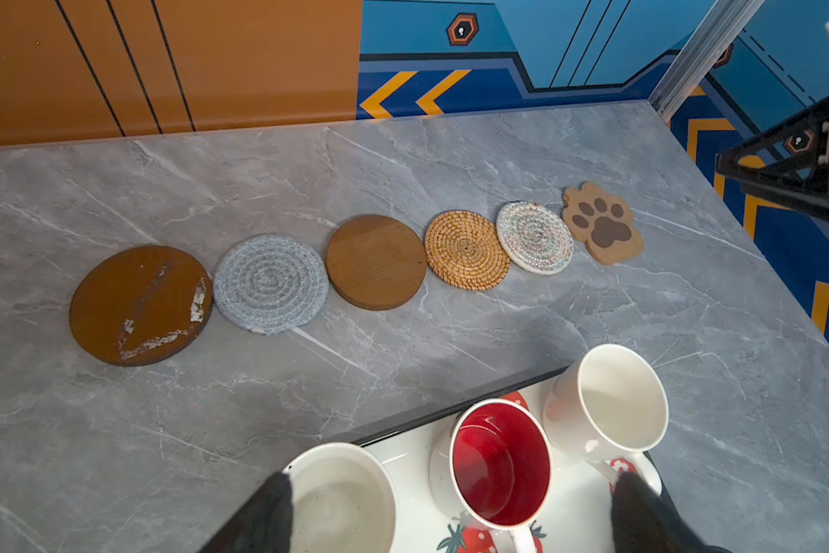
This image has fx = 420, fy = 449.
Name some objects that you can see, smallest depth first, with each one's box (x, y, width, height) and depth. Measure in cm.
brown wooden coaster: [69, 245, 144, 122], 38.2 cm
white mug: [543, 344, 126, 147], 41.5 cm
gray woven coaster: [213, 235, 116, 100], 42.5 cm
brown wooden coaster: [326, 215, 101, 96], 46.3 cm
tan woven coaster: [424, 210, 86, 81], 50.8 cm
gray woven coaster: [495, 201, 79, 74], 54.2 cm
paw-shaped coaster: [563, 182, 81, 83], 59.0 cm

